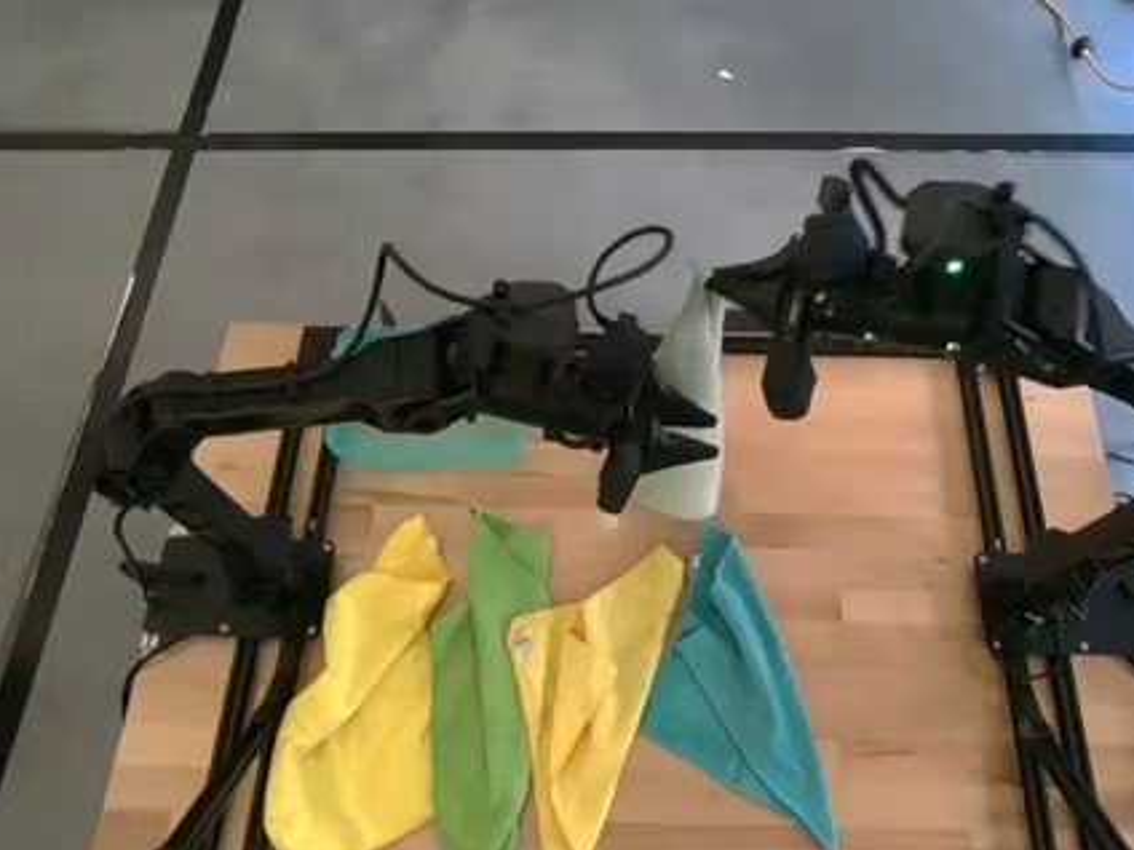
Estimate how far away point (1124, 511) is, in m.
0.81
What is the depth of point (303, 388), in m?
0.65
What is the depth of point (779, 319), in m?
0.63
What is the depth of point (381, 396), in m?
0.64
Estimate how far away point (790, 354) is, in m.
0.60
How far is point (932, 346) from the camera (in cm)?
60.7
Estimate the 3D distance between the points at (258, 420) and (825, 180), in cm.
47.0
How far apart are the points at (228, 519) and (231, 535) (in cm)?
1.9
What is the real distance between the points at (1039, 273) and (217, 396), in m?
0.60
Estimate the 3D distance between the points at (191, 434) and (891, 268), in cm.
53.6
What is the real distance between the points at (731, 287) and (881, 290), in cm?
11.5
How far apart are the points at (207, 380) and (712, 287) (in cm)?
39.5
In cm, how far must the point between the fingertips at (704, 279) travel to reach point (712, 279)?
1.1
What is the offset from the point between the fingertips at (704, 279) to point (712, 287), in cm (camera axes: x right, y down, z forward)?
0.6, 0.8, -0.7
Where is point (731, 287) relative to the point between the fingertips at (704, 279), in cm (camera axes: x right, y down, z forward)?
1.9, 1.1, -1.9
